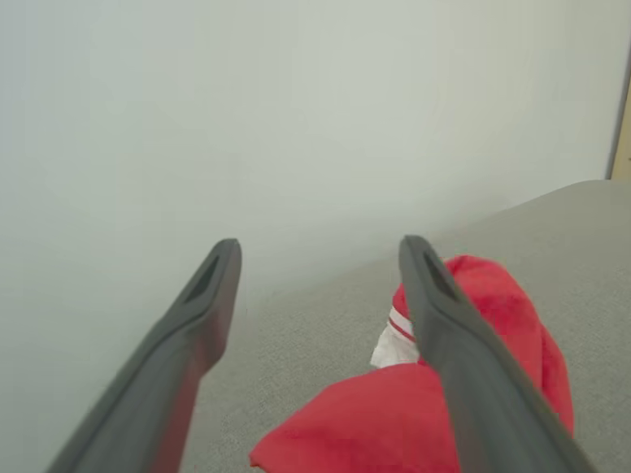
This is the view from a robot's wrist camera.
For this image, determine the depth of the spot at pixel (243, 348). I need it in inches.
13.7
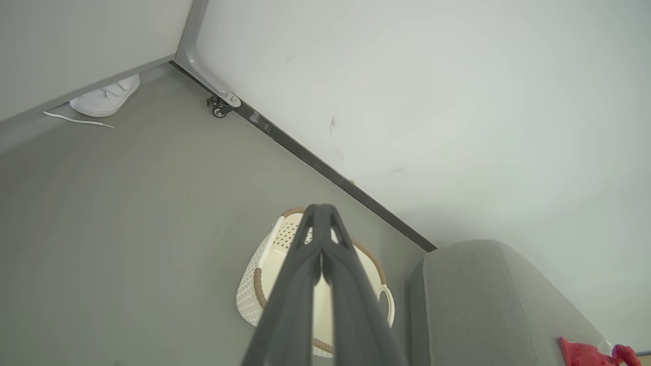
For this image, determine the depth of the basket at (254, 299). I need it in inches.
15.7
